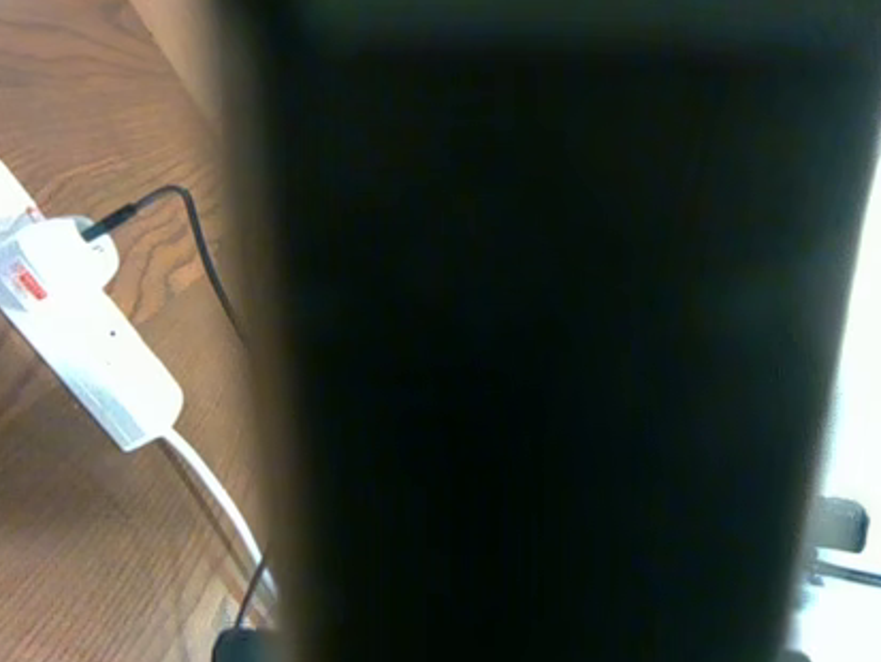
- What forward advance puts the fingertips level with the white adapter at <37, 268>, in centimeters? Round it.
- 30 cm
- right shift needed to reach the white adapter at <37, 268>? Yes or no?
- no
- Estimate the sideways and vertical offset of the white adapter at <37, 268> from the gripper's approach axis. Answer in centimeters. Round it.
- left by 26 cm / down by 7 cm
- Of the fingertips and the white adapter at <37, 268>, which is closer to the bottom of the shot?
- the fingertips
